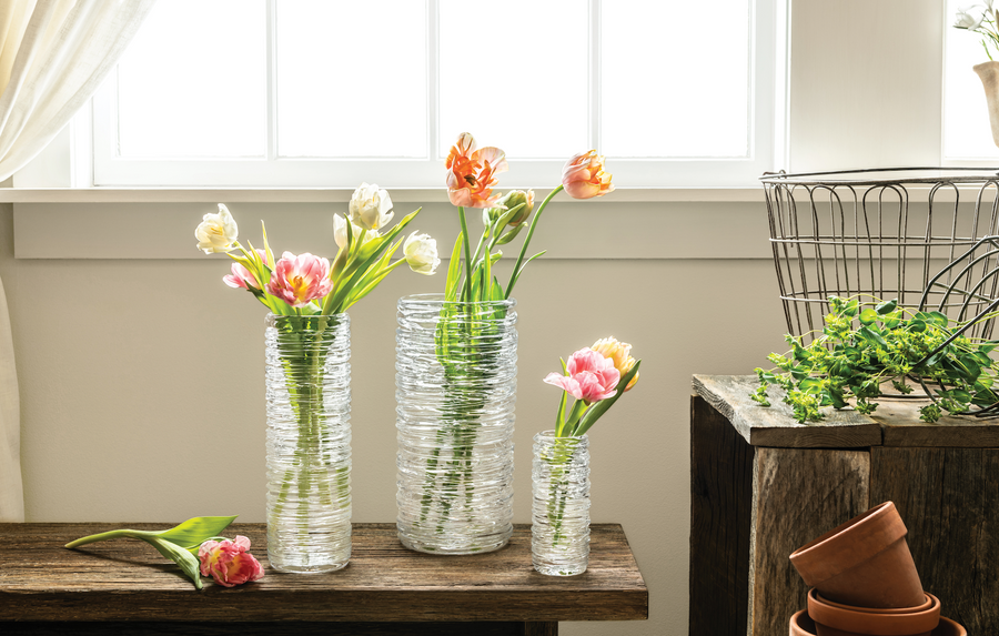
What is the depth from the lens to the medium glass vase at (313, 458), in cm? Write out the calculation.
Edge pixels: (307, 317), (308, 574)
Real span parallel to the image plane ≈ 33.0 cm
Apparent span = √((308 − 307)² + (574 − 317)²) = 257 px
Focal length ≈ 740 px
Depth = focal length × real span ÷ apparent span = 740 × 33.0 ÷ 257 = 95.0 cm
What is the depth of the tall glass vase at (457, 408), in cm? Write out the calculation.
Edge pixels: (455, 301), (455, 555)
Real span parallel to the image plane ≈ 34.1 cm
Apparent span = 555 − 301 = 254 px
Depth = focal length × real span ÷ apparent span = 740 × 34.1 ÷ 254 = 99.3 cm
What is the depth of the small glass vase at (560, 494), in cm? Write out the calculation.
Edge pixels: (553, 430), (551, 574)
Real span parallel to the image plane ≈ 18.2 cm
Apparent span = √((553 − 551)² + (574 − 430)²) = 144 px
Depth = focal length × real span ÷ apparent span = 740 × 18.2 ÷ 144 = 93.5 cm
